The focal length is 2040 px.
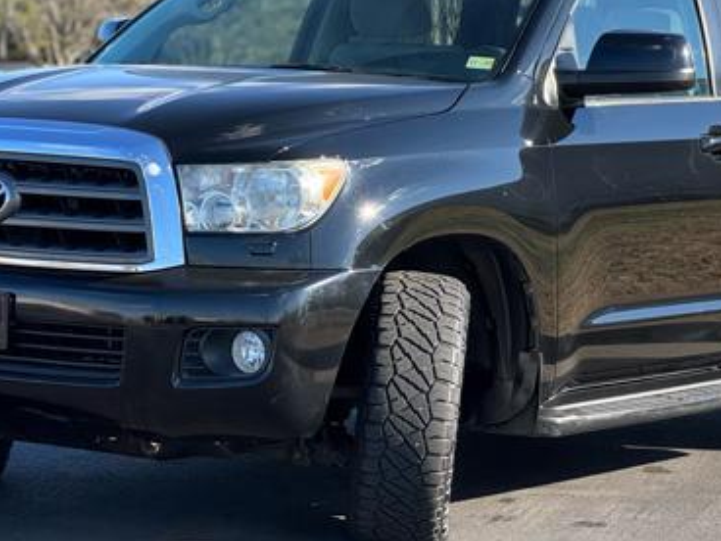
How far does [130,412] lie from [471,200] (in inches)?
46.7

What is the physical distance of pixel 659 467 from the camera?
7656 mm

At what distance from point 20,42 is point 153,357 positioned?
5380 cm

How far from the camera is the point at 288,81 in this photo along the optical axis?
20.7ft

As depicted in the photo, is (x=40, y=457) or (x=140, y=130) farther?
(x=40, y=457)

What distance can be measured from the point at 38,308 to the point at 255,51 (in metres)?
1.67

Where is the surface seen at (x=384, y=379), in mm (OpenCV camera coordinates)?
(70, 310, 5848)

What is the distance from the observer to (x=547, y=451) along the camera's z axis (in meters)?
7.93

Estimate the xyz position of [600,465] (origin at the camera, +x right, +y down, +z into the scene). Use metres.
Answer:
(0.90, 0.73, 7.69)

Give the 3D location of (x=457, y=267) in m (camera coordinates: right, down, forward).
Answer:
(0.30, -0.01, 6.36)

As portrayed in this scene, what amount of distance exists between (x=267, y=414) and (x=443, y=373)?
1.78 feet

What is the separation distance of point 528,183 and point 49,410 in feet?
5.22

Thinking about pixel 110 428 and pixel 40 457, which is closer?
pixel 110 428

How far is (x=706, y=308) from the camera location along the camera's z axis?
7.01m

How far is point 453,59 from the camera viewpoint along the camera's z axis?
6.56m

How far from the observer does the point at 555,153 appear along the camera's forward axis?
6.37 metres

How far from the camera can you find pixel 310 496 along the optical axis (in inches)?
276

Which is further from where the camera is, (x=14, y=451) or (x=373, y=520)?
(x=14, y=451)

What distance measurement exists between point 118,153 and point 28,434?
3.02ft

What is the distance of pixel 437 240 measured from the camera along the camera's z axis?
20.3 feet

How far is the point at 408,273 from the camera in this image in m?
6.02
